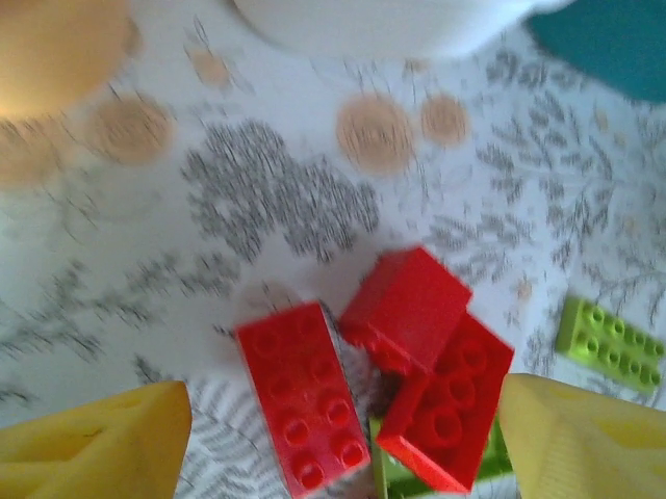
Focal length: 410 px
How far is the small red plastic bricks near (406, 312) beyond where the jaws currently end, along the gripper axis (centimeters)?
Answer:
5.6
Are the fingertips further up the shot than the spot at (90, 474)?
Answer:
yes
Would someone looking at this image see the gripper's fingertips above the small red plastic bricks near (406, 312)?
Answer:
no
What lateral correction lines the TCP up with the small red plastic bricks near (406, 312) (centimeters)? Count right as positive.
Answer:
2.4
